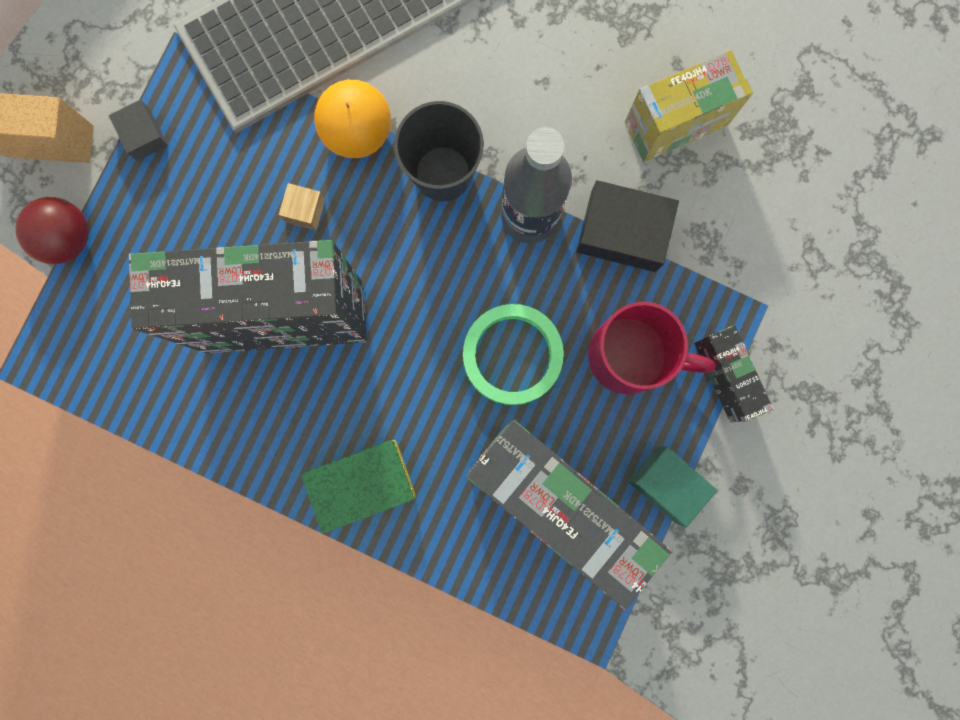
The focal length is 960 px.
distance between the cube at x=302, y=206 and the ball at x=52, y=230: 9.4 inches
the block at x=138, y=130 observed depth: 38.1 inches
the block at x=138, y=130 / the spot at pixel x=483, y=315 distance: 15.5 inches
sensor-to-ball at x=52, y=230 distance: 36.4 inches
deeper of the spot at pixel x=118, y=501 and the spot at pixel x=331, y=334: The spot at pixel x=118, y=501
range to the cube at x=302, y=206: 37.7 inches
